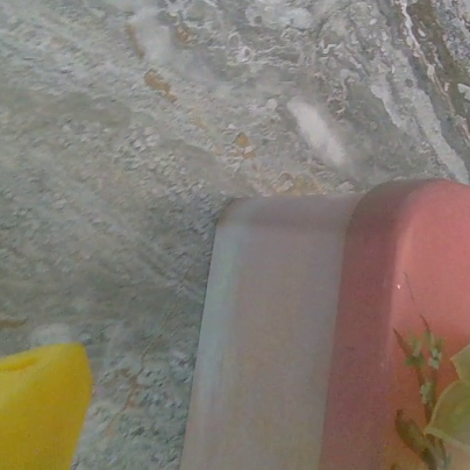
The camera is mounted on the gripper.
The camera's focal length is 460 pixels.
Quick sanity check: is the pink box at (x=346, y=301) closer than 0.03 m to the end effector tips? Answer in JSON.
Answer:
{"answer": true}
